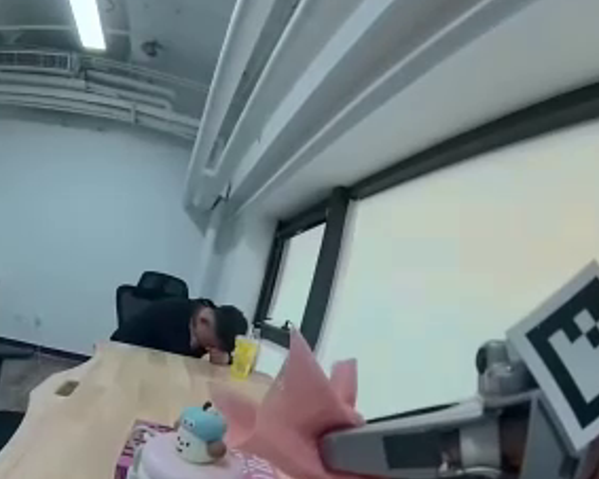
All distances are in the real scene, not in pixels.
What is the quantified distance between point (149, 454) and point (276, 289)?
2.330 metres

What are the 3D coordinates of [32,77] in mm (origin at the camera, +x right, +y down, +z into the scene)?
(-2474, -1896, 2559)

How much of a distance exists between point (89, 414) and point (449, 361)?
105.5cm

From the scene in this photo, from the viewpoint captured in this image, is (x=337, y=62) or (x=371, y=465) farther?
(x=337, y=62)

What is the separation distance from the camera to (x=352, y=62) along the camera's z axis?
129.2cm

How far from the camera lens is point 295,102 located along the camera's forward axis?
1697 millimetres

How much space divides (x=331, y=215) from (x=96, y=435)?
5.272ft

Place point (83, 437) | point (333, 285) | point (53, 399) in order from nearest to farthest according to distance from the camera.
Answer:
point (83, 437)
point (53, 399)
point (333, 285)

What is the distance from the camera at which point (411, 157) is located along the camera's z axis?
142.4 cm

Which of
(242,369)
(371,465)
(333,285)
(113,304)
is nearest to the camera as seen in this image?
(371,465)

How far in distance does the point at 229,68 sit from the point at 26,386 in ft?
8.331

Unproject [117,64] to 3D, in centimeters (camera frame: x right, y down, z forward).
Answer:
(-162.1, -185.4, 283.5)

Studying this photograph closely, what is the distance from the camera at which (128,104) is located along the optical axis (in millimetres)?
2956

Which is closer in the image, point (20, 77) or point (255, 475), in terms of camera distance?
point (255, 475)

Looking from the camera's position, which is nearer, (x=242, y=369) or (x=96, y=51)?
(x=242, y=369)

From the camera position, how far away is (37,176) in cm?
285.9

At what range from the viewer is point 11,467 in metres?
0.211

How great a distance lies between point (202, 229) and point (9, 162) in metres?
2.389

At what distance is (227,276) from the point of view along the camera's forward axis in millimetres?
2659

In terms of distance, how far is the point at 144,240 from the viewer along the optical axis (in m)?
3.197

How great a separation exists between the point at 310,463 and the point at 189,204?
3.463m

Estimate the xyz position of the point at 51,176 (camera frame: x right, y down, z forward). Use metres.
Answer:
(-2.602, -0.878, 2.928)

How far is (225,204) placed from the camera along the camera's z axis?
9.962 ft
